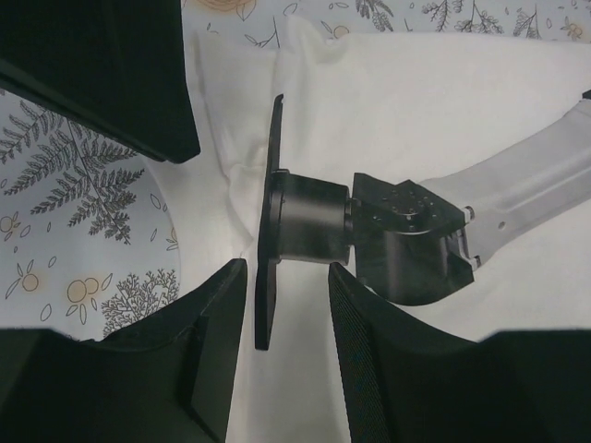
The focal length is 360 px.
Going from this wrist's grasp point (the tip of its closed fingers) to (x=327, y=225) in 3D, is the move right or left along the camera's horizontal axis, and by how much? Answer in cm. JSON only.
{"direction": "right", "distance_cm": 1.9}

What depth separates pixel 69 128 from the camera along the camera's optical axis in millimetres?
196

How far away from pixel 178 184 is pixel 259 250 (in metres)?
0.062

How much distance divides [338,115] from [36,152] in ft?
0.532

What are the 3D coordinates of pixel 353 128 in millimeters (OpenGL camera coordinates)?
(32, 48, -179)

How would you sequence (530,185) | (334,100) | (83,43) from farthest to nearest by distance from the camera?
(334,100)
(530,185)
(83,43)

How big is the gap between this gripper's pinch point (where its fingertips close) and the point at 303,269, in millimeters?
26

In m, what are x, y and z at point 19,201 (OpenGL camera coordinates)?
(-0.141, 0.012, -0.189)

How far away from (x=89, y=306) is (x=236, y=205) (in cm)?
9.1

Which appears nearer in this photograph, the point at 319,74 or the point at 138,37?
the point at 138,37

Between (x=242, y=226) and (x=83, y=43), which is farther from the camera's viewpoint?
(x=242, y=226)

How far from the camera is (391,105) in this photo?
0.592 ft

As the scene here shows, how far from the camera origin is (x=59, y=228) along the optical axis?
0.188 metres

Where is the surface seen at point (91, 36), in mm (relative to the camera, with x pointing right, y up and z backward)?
(-52, 50, -95)

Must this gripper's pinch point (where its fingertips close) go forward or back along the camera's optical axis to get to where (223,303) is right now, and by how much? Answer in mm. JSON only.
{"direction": "back", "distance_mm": 51}

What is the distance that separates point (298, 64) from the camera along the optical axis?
19.8cm

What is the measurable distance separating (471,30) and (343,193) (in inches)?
5.69

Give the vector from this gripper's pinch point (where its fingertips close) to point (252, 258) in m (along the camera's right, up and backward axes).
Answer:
(-0.017, 0.000, -0.039)

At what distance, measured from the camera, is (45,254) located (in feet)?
0.608

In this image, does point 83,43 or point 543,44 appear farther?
point 543,44

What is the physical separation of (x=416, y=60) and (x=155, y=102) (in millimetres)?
139

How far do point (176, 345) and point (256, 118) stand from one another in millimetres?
151

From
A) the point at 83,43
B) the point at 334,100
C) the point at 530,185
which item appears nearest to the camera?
the point at 83,43

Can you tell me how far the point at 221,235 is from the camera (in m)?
0.191

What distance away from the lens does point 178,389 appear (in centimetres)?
6.1

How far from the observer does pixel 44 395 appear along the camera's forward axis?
33 mm

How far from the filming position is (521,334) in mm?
33
